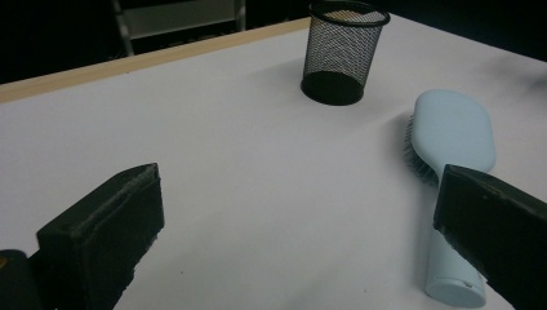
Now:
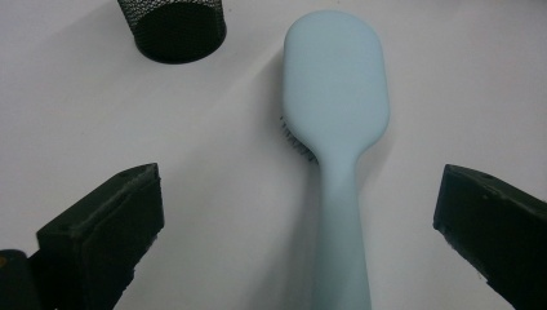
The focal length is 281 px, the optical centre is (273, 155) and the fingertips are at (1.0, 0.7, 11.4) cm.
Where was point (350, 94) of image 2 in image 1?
[466, 139]
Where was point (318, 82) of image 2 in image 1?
[442, 126]
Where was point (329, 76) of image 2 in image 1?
[450, 125]
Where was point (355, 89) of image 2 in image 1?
[469, 137]
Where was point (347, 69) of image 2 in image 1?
[464, 124]
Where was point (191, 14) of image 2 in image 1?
[345, 80]
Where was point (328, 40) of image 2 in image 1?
[449, 105]
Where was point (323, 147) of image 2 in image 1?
[443, 166]
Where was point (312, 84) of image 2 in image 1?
[438, 127]
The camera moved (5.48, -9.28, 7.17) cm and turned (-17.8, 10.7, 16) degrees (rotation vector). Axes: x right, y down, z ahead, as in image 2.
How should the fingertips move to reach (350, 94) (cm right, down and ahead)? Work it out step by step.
In image 1: (466, 139)
Lens distortion: small
With the camera's turn undone = (466, 139) rotated by (17.8, -10.7, -16) degrees = (387, 7)
Shift in y = 7 − 94 = -87 px
Pixels from centre = 7 − 155 = -148 px
Depth = (focal length × move down − pixels from centre × move ahead) / shift = (281 × (-9.28) − (-148) × 7.17) / (-87) = (-2607.68 − (-1061.16)) / (-87) = -1546.52 / (-87) = 17.8 cm
Right of the camera = (x − centre x) × depth / focal length = (350 − 273) × 17.8 / 281 = 4.9 cm
Down from the camera = (y − centre y) × depth / focal length = (94 − 155) × 17.8 / 281 = -3.9 cm
Offset = (right, down, depth) − fingertips = (4.9, -3.9, 17.8) − (1.0, 0.7, 11.4) = (3.9, -4.6, 6.4) cm
Would the fingertips close on that exact spot? no
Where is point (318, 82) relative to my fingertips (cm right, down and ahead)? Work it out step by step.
In image 1: (442, 126)
Lens distortion: small
With the camera's turn undone = (442, 126) rotated by (17.8, -10.7, -16) degrees = (364, -1)
Shift in y = -1 − 82 = -83 px
Pixels from centre = -1 − 155 = -156 px
Depth = (focal length × move down − pixels from centre × move ahead) / shift = (281 × (-9.28) − (-156) × 7.17) / (-83) = (-2607.68 − (-1118.52)) / (-83) = -1489.16 / (-83) = 17.9 cm
Right of the camera = (x − centre x) × depth / focal length = (318 − 273) × 17.9 / 281 = 2.9 cm
Down from the camera = (y − centre y) × depth / focal length = (82 − 155) × 17.9 / 281 = -4.7 cm
Offset = (right, down, depth) − fingertips = (2.9, -4.7, 17.9) − (1.0, 0.7, 11.4) = (1.9, -5.4, 6.5) cm
Would the fingertips close on that exact spot? no
